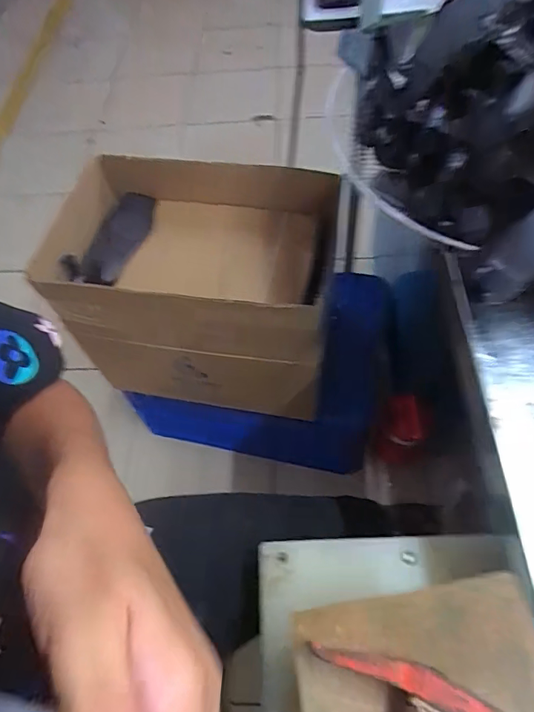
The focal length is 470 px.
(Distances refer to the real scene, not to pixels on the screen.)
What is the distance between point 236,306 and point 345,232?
78.5 cm

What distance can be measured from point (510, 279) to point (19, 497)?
1.357 ft

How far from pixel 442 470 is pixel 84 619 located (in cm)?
107.9

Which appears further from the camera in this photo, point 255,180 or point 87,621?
point 255,180

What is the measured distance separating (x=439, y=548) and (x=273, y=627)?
173 millimetres

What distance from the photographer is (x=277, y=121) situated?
186.2 centimetres

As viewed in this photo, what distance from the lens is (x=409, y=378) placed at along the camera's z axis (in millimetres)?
1105

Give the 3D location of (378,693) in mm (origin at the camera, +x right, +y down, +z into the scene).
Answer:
(65, 197, 271)

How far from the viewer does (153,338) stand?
0.757 meters

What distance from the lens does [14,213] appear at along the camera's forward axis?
1.846 meters

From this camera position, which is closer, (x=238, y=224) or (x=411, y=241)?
(x=238, y=224)

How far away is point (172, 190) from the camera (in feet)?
2.781

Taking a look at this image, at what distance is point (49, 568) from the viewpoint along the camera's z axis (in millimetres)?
172

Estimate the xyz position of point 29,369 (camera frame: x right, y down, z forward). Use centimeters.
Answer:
(-16.7, 1.0, 32.7)

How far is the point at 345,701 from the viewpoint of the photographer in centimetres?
27.6

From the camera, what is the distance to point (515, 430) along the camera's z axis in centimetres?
39.6

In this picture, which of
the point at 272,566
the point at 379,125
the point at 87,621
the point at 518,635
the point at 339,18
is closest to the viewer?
the point at 87,621

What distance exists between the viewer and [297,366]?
0.754 m

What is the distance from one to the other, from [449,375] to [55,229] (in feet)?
5.371

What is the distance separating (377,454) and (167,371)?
582 mm

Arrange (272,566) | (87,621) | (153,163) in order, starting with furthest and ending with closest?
(153,163)
(272,566)
(87,621)

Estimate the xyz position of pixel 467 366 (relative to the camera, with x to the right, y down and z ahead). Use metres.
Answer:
(0.433, 0.023, 1.005)

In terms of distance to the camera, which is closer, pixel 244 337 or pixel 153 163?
pixel 244 337
